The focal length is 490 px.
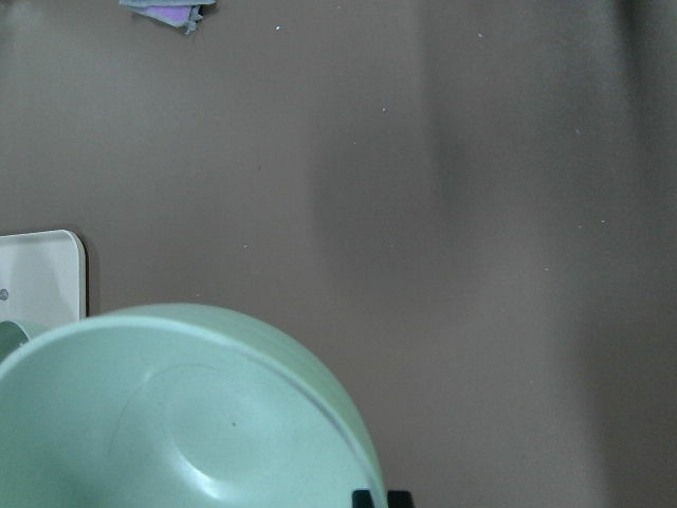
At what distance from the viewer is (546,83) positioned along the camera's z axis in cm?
31.4

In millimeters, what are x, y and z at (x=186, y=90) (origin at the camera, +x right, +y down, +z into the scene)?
(-153, -162, 489)

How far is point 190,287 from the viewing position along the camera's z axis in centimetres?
48.3

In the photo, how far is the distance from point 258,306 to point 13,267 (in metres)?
0.434

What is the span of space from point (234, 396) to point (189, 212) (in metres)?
0.324

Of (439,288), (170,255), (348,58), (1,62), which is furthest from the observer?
(1,62)

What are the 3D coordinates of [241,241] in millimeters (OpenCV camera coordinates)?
(-90, -10, 448)

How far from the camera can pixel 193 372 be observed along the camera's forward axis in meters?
0.195

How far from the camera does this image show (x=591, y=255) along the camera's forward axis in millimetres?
299

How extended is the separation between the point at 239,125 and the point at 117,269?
22.5 cm

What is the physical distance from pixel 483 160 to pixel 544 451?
0.637ft

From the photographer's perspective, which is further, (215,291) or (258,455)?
(215,291)

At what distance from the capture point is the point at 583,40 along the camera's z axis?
0.994ft

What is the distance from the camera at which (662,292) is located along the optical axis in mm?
280

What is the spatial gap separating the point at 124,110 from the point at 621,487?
563 mm

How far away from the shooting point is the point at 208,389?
19.6cm

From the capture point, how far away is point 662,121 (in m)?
0.281

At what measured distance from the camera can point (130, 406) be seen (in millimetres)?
195

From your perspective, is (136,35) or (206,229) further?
(136,35)

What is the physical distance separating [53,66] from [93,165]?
0.163 meters

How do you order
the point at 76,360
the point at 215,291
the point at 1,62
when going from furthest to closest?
1. the point at 1,62
2. the point at 215,291
3. the point at 76,360

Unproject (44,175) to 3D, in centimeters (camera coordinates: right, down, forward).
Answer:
(-37.7, -9.9, 62.4)

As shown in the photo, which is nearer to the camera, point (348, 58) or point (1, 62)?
point (348, 58)
